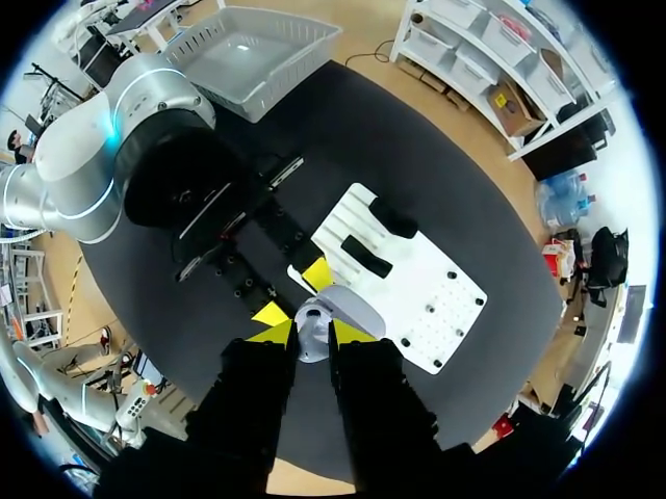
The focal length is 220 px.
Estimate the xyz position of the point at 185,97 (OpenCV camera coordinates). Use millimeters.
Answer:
(-111, -121, 127)

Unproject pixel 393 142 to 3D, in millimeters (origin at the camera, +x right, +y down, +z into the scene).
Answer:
(116, -157, 307)

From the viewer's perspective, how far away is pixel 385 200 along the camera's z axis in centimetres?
30.1

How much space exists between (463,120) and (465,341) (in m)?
1.497

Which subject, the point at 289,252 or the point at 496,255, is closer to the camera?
the point at 289,252

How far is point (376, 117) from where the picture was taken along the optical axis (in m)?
0.310

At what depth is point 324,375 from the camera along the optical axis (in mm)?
285

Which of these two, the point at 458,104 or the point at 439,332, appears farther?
the point at 458,104

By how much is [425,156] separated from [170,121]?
0.342 meters

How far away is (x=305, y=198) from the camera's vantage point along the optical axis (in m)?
0.301

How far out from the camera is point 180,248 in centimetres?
13.6

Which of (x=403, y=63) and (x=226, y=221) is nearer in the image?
(x=226, y=221)

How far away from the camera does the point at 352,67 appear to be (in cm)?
113.0

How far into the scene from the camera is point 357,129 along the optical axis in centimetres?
30.8

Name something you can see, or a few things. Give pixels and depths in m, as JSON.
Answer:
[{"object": "case", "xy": [326, 309], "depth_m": 0.124}]

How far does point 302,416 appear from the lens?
279mm

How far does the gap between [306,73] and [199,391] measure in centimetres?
59.4

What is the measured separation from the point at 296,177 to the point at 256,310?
216 millimetres
